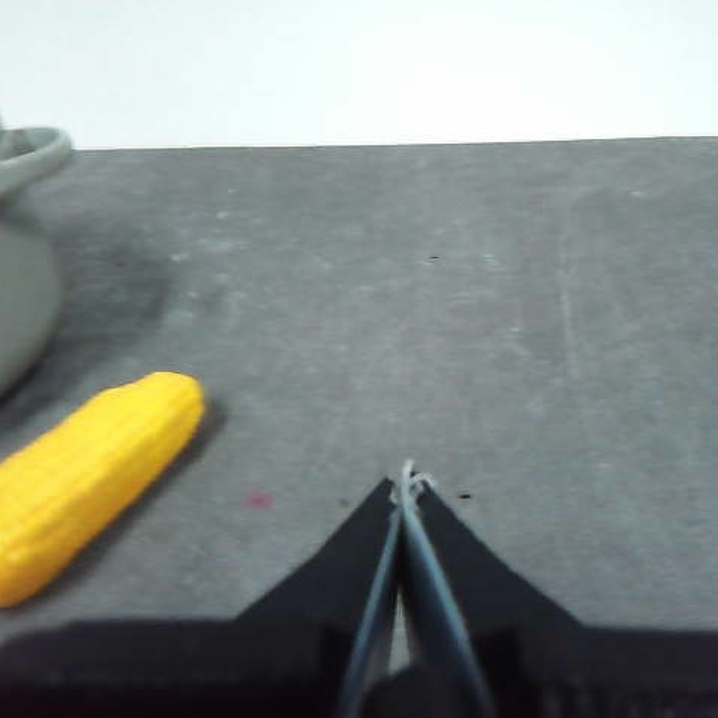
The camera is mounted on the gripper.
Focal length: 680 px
To reach the corn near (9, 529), the hand has to go left.
Along the gripper's pointing direction, the corn lies ahead of the fingertips by 0.084 meters.
Aligning the fingers with the corn, as seen in the wrist camera, takes a vertical move of 0.068 meters down.
